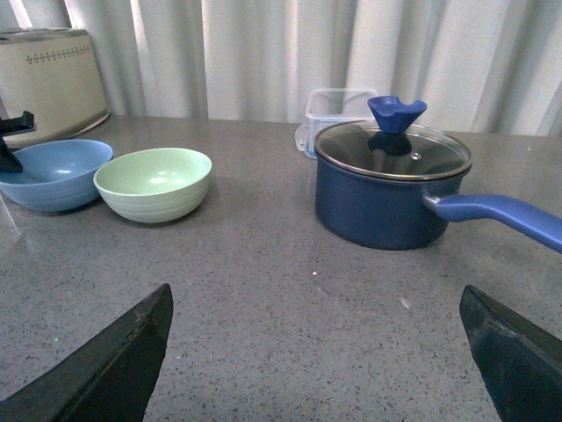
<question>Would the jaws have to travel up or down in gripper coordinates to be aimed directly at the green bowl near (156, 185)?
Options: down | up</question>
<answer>down</answer>
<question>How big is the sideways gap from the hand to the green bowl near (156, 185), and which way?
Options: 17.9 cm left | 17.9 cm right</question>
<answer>17.9 cm left</answer>
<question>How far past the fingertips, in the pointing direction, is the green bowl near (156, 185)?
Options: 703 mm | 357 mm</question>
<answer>357 mm</answer>
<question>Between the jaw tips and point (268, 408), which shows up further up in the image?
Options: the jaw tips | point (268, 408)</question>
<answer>the jaw tips</answer>
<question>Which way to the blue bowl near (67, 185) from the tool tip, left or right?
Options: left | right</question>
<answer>left</answer>
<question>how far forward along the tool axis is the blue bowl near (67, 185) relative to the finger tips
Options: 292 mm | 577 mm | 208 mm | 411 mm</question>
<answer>292 mm</answer>
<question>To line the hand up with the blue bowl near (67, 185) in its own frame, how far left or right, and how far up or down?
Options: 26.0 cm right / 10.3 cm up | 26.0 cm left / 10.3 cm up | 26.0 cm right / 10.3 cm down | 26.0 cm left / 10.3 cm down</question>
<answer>26.0 cm left / 10.3 cm down</answer>
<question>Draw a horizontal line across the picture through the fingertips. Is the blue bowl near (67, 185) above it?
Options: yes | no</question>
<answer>yes</answer>
